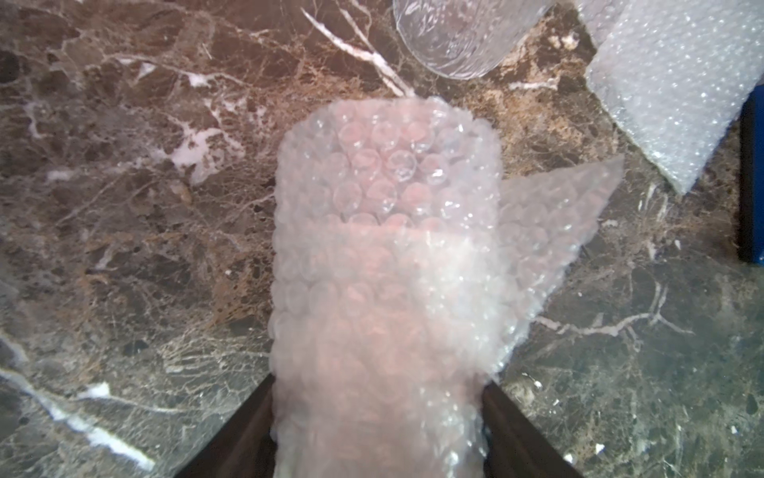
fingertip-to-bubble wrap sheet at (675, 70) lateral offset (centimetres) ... right by 23.7
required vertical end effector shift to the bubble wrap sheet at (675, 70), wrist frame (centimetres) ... up by 9.9
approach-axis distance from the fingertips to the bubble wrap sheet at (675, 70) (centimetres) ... 18.0
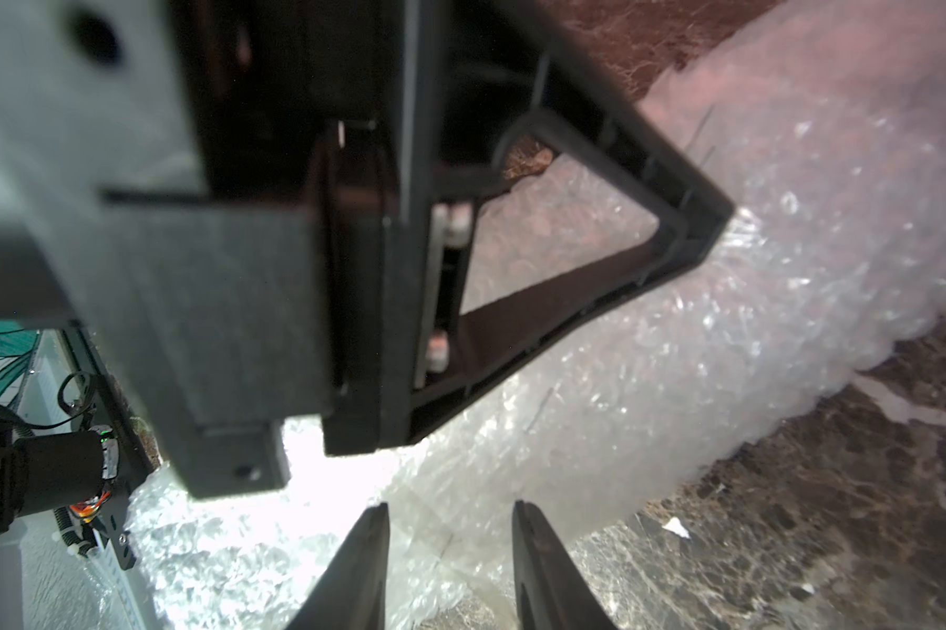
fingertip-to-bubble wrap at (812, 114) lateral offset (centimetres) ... right by 8.1
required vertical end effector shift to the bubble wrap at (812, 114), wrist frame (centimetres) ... up by 9.1
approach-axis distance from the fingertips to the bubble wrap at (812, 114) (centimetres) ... 2.8
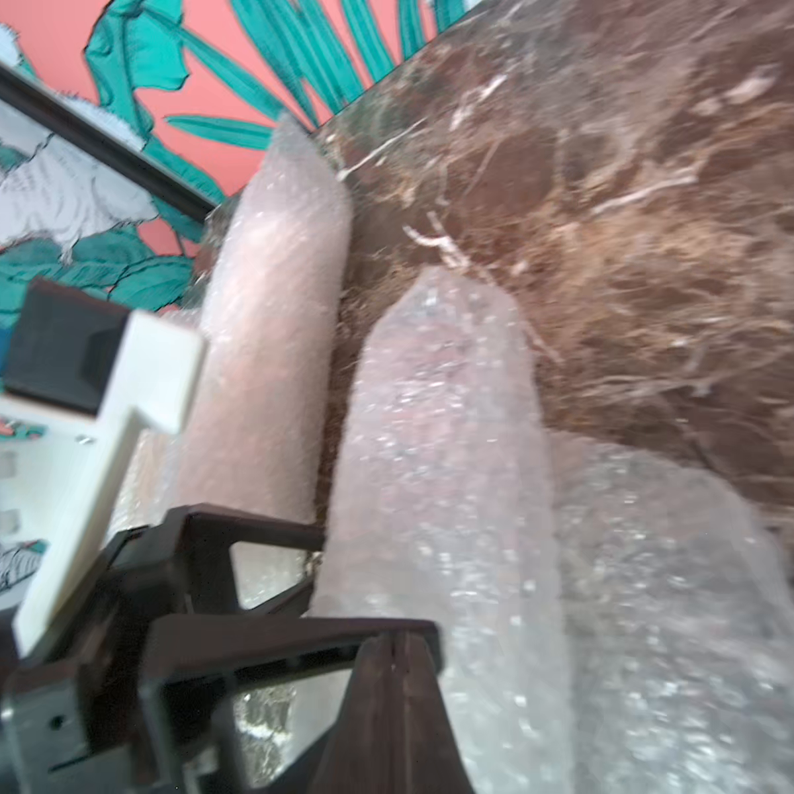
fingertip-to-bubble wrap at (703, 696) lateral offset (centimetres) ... right by 9.9
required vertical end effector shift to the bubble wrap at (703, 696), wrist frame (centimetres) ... down by 5.1
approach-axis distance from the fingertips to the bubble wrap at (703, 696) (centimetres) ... 2.5
